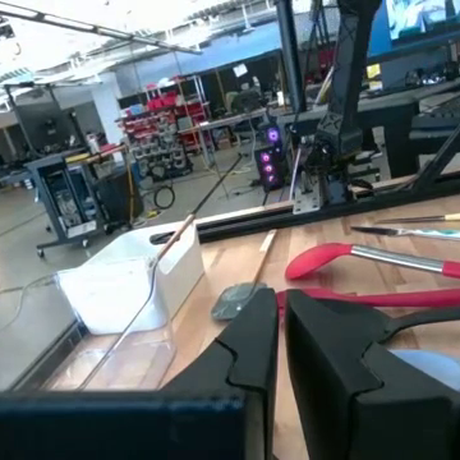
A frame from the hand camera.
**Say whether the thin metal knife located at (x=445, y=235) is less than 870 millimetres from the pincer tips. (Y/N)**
Y

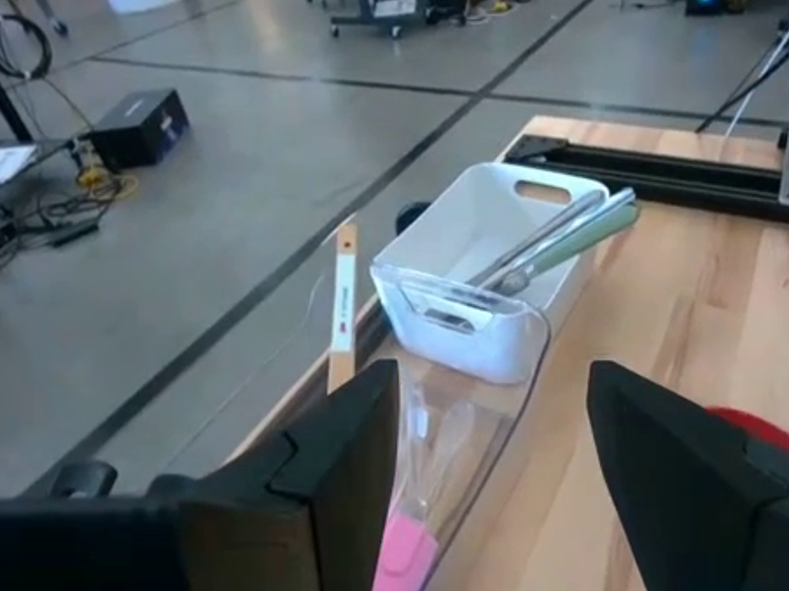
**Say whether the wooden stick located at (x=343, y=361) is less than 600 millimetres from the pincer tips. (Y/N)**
Y

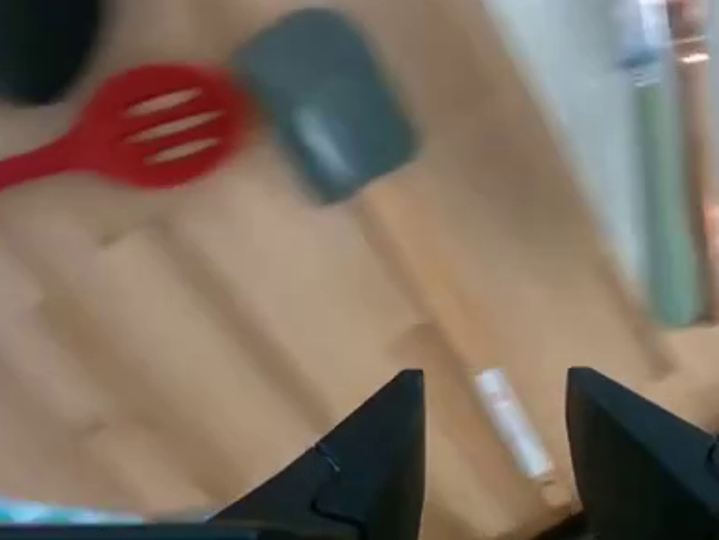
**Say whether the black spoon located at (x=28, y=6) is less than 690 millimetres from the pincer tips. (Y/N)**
Y

